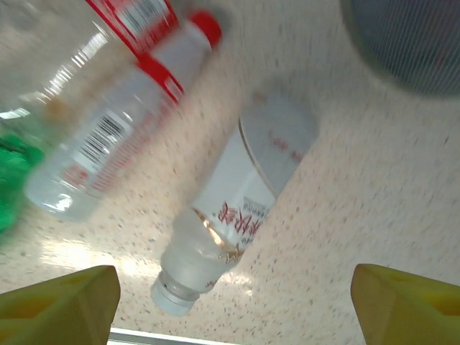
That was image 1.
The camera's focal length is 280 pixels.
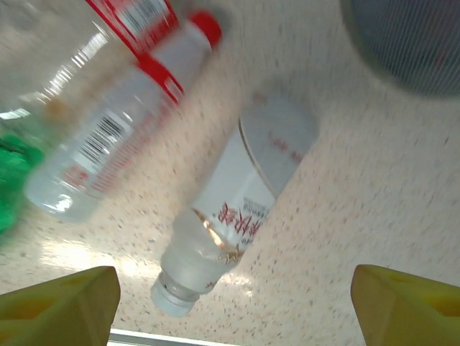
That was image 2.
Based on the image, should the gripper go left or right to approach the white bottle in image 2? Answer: Left
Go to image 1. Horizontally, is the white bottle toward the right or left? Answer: Left
